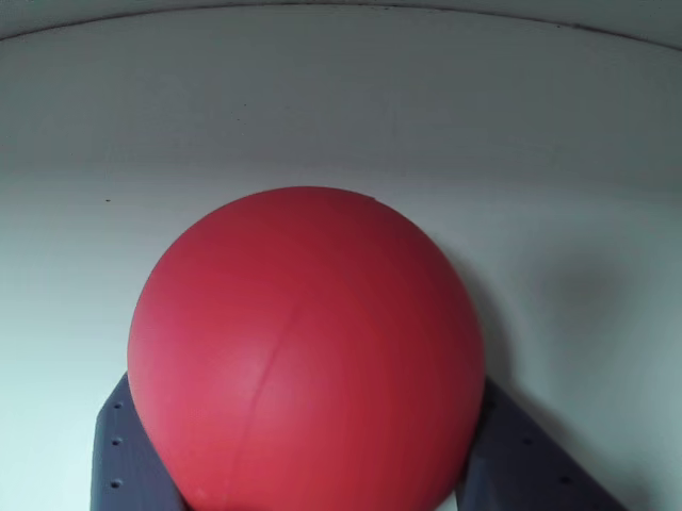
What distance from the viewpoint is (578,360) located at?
0.430 feet

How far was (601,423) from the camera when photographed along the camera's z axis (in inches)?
4.89

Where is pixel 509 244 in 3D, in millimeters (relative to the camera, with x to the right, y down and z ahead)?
(31, -2, 144)

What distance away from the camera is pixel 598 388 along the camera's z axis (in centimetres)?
12.8

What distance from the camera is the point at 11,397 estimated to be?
122 millimetres

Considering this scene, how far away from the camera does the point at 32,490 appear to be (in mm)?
111

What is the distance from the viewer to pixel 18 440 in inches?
4.60

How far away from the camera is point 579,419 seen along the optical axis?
0.409 ft

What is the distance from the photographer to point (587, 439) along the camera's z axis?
12.2 centimetres

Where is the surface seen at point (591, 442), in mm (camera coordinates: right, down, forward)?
(49, 44, 122)

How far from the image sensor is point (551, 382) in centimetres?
12.9
